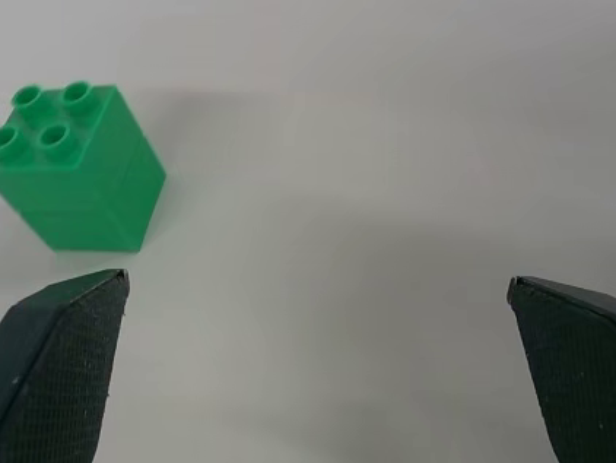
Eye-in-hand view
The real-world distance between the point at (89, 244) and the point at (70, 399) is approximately 12.1 centimetres.
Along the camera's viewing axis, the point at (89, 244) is 18.4 centimetres out.
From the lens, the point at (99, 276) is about 9.4 centimetres away.
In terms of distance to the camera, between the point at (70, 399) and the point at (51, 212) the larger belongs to the point at (51, 212).
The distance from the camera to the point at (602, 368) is 7.6 centimetres.
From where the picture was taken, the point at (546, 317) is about 9.3 centimetres away.
